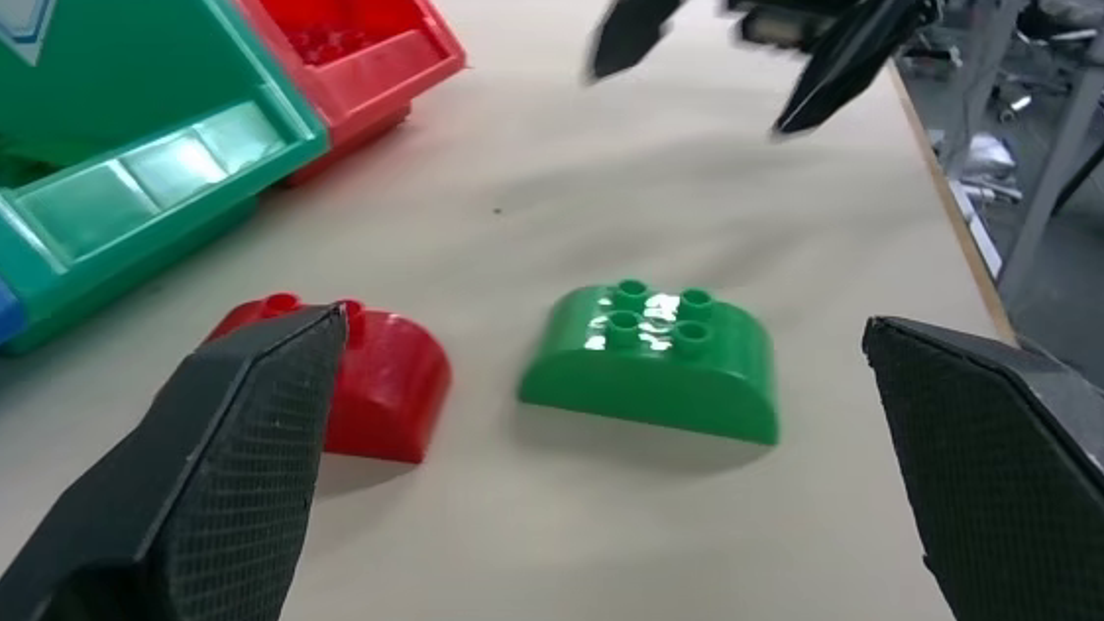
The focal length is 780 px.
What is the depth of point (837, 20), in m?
0.289
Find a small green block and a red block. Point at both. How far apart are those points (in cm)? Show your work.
Small green block: at (635, 354), depth ≈ 18.0 cm
Red block: at (393, 370), depth ≈ 17.5 cm
Gap in the image plane ≈ 5.5 cm
Depth gap = 18.0 - 17.5 = 0.5 cm
Distance = √(gap in the image plane² + depth gap²) = √(5.5² + 0.5²) = 5.5 cm
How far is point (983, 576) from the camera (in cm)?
7.5
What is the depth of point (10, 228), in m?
0.170
